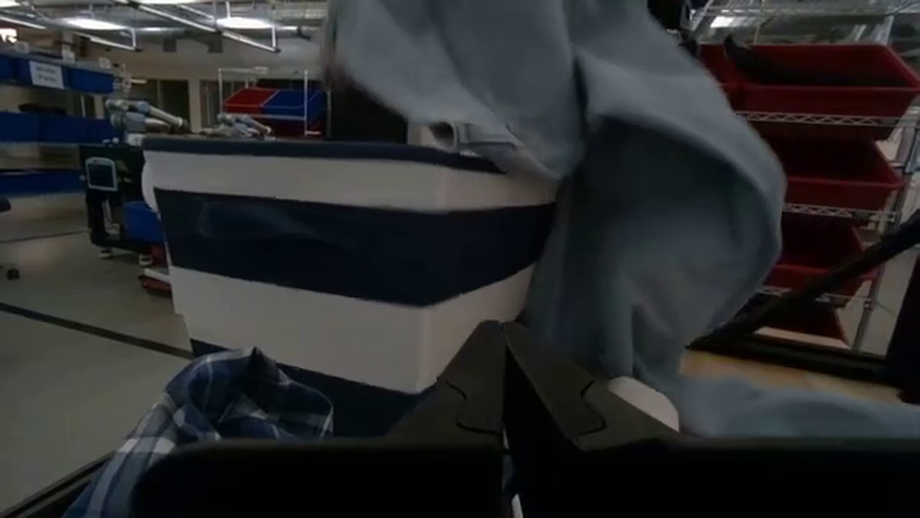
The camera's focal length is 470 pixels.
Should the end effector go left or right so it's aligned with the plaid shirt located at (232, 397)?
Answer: Left
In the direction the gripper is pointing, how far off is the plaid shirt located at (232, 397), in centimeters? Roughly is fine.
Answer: 6 centimeters
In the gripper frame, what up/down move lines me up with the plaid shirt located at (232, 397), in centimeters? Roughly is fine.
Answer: Down: 6 centimeters
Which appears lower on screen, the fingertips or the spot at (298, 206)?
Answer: The fingertips
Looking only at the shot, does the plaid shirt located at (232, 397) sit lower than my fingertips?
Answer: Yes
